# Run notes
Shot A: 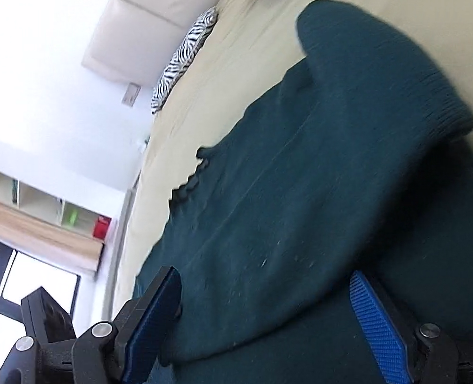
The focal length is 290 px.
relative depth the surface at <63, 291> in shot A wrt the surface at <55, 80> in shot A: 0.41 m
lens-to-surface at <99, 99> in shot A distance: 1.92 m
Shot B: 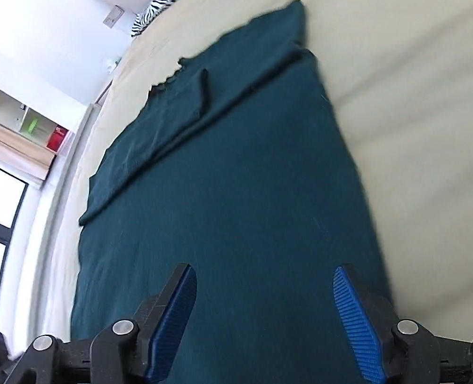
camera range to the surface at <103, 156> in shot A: 2.14 m
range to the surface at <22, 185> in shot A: 2.10 m
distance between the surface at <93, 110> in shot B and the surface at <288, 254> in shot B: 2.27 m
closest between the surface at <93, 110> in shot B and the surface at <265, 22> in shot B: the surface at <265, 22> in shot B
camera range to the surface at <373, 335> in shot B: 0.07 m
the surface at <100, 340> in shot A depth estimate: 0.08 m
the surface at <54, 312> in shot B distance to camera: 0.54 m
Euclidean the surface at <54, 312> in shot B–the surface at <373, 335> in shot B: 0.71 m
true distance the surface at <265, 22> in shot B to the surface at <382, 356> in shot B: 0.45 m
